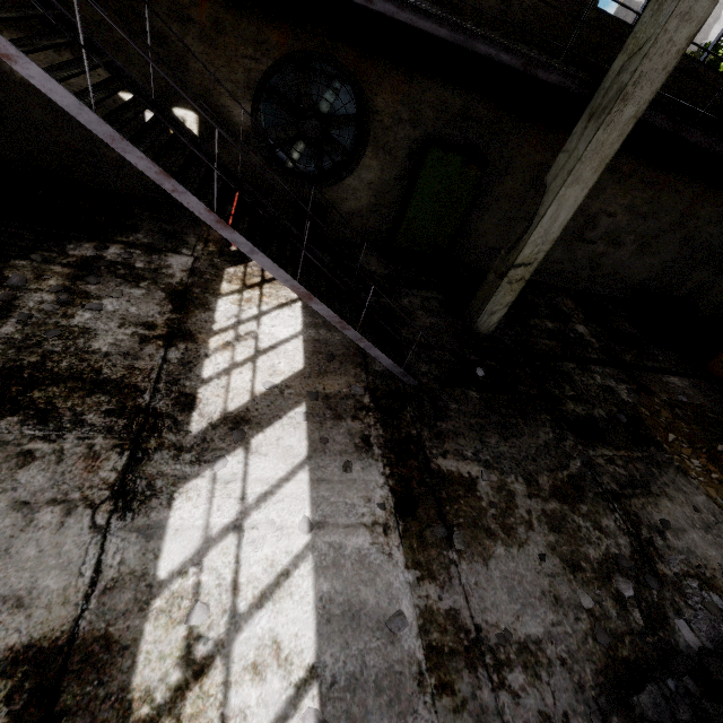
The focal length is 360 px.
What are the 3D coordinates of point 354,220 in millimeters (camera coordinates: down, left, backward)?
(-3204, 167, -8234)

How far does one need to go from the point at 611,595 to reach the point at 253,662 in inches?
151

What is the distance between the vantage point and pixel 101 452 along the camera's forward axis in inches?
140

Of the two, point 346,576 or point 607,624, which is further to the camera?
point 607,624

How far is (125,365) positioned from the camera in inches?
171

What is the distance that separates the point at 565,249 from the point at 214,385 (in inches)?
372

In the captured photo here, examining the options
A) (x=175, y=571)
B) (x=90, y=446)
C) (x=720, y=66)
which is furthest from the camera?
(x=720, y=66)

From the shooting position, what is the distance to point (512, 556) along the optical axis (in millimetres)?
4027

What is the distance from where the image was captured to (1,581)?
2.71 meters

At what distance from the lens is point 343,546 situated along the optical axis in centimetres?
359

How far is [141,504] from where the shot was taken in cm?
334

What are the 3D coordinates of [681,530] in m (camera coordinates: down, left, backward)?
(2.35, -4.46, -5.03)

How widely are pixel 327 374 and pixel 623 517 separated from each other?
14.7 feet

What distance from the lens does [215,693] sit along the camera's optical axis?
2611 mm

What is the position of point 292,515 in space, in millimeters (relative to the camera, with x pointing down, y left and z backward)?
(1560, 703, -3656)

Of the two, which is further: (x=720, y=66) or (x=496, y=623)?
(x=720, y=66)

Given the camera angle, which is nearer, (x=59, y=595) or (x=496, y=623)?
(x=59, y=595)

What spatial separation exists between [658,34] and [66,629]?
807 centimetres

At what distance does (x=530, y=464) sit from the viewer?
5094mm

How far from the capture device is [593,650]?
140 inches

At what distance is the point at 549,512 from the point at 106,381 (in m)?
5.59

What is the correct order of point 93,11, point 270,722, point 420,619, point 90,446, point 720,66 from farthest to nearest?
point 720,66, point 93,11, point 90,446, point 420,619, point 270,722

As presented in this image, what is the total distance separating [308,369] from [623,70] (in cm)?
552
